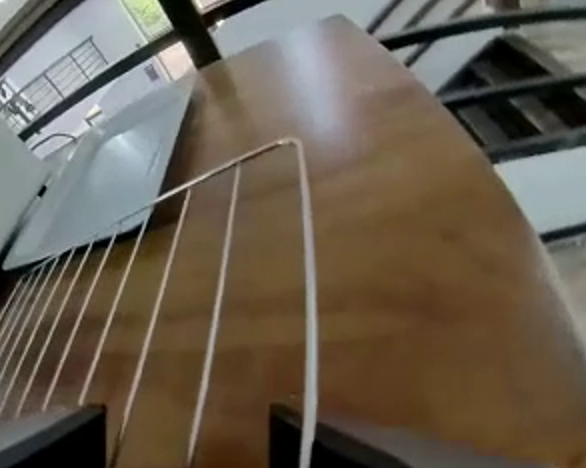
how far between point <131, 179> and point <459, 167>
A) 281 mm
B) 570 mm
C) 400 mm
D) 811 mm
A
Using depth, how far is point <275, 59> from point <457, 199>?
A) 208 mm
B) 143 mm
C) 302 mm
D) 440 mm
C
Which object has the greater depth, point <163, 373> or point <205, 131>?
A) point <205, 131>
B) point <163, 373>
A
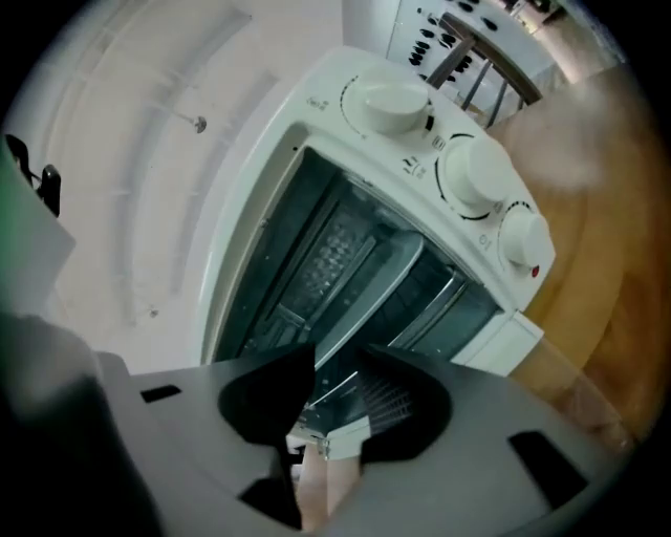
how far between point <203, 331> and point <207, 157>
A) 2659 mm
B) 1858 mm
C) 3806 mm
C
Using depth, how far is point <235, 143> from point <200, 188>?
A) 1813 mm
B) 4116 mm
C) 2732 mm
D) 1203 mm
D
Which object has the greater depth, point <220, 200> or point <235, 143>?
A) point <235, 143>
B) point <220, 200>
B
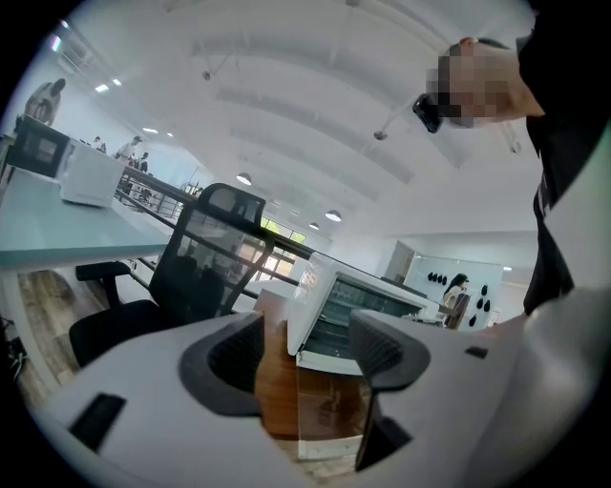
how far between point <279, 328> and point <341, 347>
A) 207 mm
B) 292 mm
A
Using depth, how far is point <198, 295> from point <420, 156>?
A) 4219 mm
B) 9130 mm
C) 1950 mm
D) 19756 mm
A
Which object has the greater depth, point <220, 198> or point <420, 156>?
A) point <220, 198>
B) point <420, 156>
B
